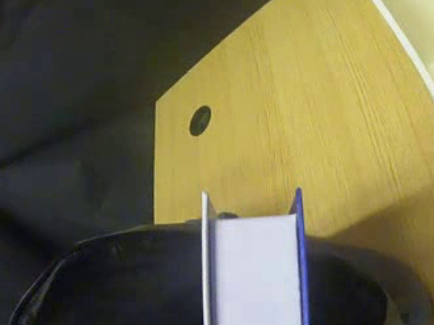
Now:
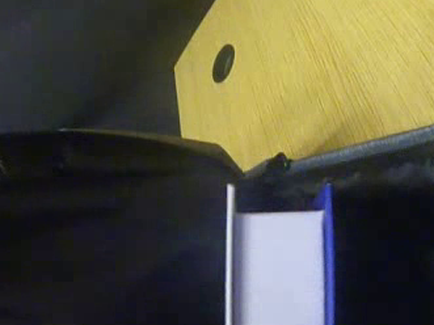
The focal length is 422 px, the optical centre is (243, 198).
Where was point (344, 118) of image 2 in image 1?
[278, 196]
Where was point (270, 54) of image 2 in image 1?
[239, 126]
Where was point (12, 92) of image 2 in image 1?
[16, 102]
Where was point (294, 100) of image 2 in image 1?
[247, 171]
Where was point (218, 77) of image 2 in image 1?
[194, 131]
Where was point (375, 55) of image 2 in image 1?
[308, 159]
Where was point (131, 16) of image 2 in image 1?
[132, 61]
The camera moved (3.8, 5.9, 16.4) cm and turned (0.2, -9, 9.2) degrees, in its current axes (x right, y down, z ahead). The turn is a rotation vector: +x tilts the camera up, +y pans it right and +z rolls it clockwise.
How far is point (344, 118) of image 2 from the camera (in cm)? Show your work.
Match in image 1: (278, 196)
Lens distortion: too large to triangulate
Depth ≈ 32.1 cm
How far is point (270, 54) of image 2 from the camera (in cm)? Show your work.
Match in image 1: (239, 126)
Lens distortion: too large to triangulate
Depth ≈ 42.5 cm
